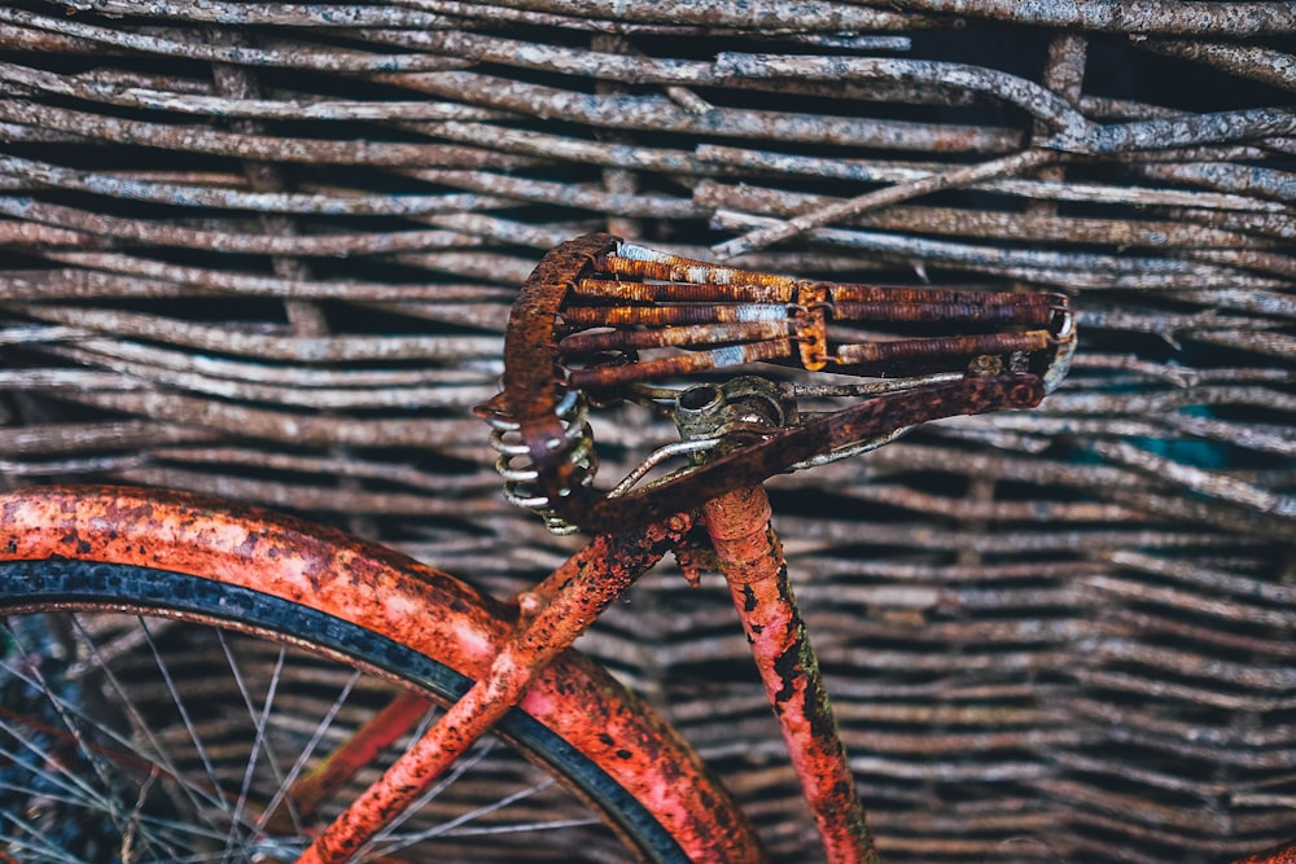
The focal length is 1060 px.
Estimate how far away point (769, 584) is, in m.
0.554
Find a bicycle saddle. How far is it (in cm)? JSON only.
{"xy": [740, 327], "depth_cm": 48.8}
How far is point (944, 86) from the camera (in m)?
0.662
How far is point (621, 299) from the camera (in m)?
0.520
